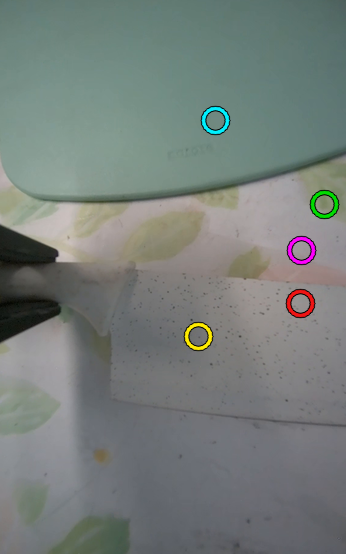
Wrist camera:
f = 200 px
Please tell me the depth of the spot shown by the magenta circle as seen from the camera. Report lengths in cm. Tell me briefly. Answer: Close to 10.8 cm.
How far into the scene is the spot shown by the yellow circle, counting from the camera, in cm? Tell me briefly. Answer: Somewhere near 9.4 cm.
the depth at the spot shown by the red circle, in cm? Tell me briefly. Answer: The depth is 9.1 cm.
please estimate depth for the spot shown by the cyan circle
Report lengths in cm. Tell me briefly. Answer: About 11.7 cm.
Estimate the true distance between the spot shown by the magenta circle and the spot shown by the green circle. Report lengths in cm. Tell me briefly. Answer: Roughly 2.7 cm.
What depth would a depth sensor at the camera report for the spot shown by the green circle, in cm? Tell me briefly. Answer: Somewhere near 10.8 cm.
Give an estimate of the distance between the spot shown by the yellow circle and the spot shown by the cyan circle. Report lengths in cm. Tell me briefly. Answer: About 12.1 cm apart.
